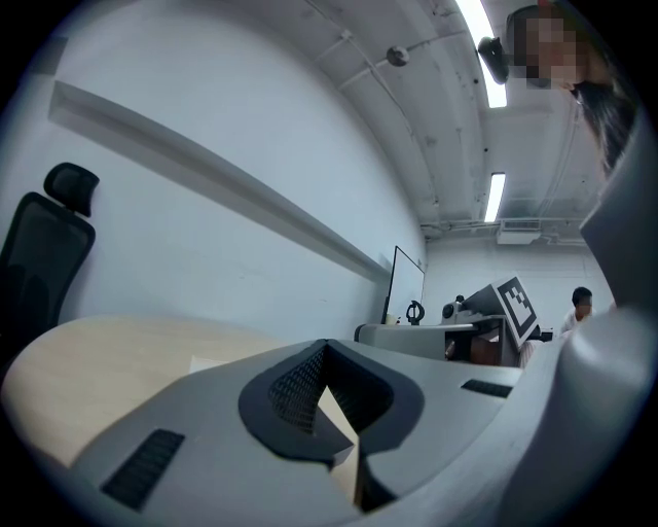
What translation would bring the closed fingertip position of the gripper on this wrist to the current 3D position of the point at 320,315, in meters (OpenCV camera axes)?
(-0.078, 0.365, 1.073)

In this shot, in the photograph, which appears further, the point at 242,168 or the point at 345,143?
the point at 345,143

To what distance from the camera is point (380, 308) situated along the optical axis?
1.965 m

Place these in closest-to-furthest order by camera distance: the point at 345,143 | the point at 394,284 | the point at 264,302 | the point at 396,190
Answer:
1. the point at 264,302
2. the point at 345,143
3. the point at 394,284
4. the point at 396,190

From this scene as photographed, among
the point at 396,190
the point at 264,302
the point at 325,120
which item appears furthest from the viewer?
the point at 396,190

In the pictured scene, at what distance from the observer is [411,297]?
182.5cm

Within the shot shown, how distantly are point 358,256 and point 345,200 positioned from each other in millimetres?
552

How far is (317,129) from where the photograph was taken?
3.088 ft

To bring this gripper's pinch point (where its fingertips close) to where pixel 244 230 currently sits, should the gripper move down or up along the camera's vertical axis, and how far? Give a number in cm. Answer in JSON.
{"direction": "up", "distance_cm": 22.9}

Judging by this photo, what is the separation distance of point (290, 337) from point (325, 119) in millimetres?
1693

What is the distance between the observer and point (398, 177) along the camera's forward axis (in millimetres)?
2233

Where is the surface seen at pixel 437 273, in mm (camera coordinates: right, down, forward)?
(2655, 266, 3347)

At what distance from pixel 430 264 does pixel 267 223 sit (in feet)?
12.984

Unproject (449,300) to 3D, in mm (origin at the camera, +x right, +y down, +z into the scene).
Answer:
(2775, 866, 2989)

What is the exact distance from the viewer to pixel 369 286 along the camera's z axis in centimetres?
172.2

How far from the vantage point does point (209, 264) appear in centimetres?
64.4

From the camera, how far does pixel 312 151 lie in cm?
91.4

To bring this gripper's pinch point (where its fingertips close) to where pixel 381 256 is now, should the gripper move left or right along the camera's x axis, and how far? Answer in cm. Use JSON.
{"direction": "right", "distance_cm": 56.0}

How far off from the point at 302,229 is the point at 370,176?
3.420 ft

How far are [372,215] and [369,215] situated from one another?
0.253ft

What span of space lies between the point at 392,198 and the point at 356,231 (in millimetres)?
1130

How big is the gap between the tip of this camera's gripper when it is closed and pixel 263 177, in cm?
81.6

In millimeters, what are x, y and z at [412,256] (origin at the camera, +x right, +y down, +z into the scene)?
(1508, -102, 2594)

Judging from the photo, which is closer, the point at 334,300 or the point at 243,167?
the point at 243,167

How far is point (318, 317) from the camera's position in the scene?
1163 millimetres

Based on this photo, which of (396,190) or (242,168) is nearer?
(242,168)

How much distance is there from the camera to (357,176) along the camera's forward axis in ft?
4.308
